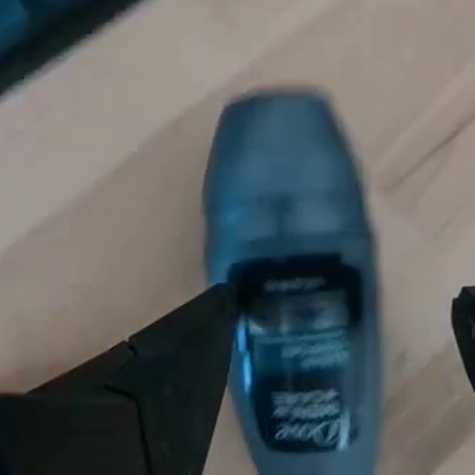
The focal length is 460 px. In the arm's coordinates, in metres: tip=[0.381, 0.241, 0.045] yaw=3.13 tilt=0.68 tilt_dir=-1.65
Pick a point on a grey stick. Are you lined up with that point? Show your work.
Grey stick: at (293, 249)
Where the gripper would land if it went straight down: (342, 304)
Gap right in the picture: about -0.012 m
Gap up in the picture: about 0.013 m
Picture right, in the arm's axes = (cos(yaw), sin(yaw)) = (cos(3.13), sin(3.13)) = (-1.000, 0.012)
Picture up, in the arm's axes = (-sin(yaw), cos(yaw)) = (-0.012, -1.000)
Move = gap right * picture right + gap up * picture up = -0.012 * (-1.000, 0.012) + 0.013 * (-0.012, -1.000) = (0.012, -0.013) m
New position = tip + move = (0.381, 0.241) + (0.012, -0.013) = (0.393, 0.228) m
Length of the move = sqrt(0.012^2 + (-0.013)^2) = 0.018 m
Lined up (within 0.02 m)? 0.018 < 0.02, so yes
